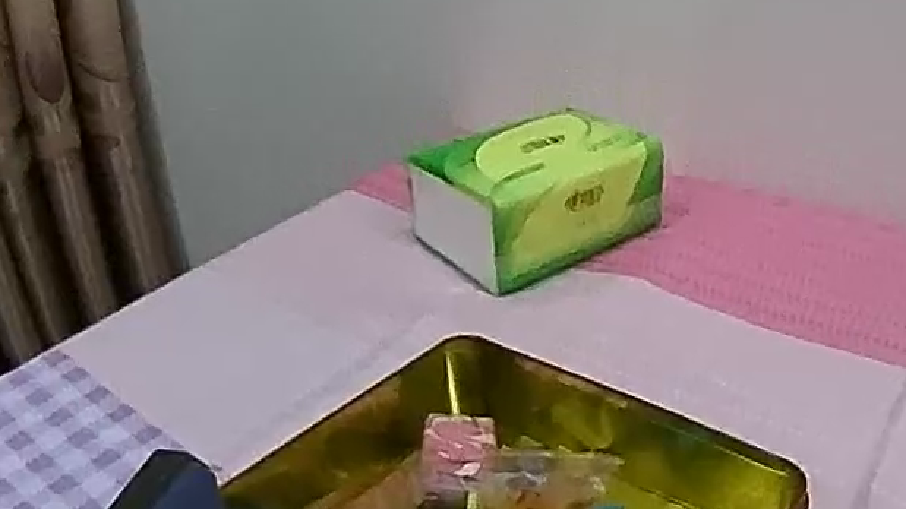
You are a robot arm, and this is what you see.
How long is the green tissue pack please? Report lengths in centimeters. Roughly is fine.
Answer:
16
